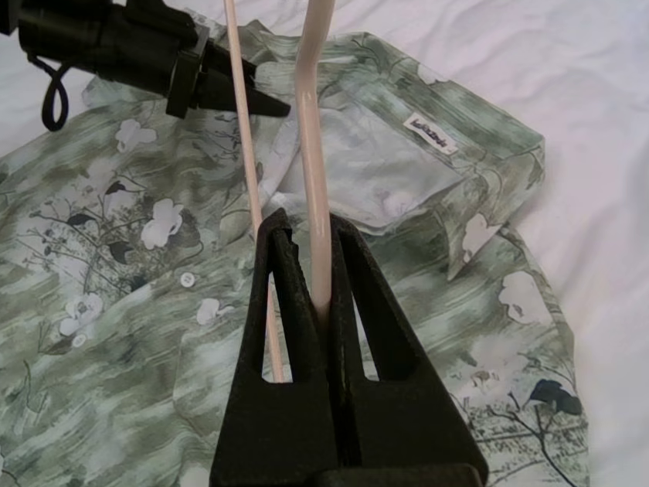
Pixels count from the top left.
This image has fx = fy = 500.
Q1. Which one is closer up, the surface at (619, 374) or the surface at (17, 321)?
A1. The surface at (619, 374)

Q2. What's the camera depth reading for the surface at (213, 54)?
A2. 0.374 m

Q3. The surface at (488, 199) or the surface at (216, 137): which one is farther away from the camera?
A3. The surface at (216, 137)

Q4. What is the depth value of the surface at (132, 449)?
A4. 0.325 m

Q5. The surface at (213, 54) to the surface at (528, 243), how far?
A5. 0.273 m

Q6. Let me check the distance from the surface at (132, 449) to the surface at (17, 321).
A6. 0.173 m

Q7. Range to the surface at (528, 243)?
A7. 0.374 m

